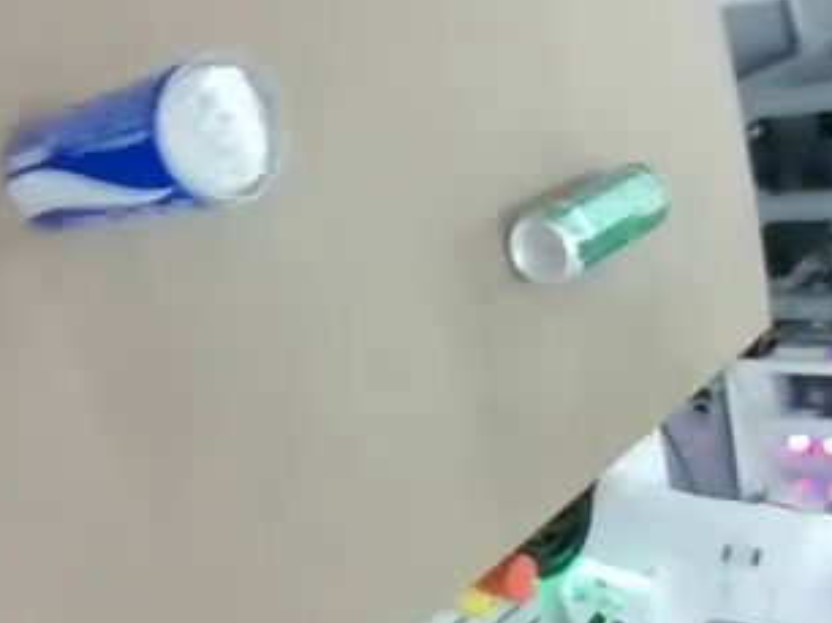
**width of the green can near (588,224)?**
4.8 cm

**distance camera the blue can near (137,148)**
32.0 cm

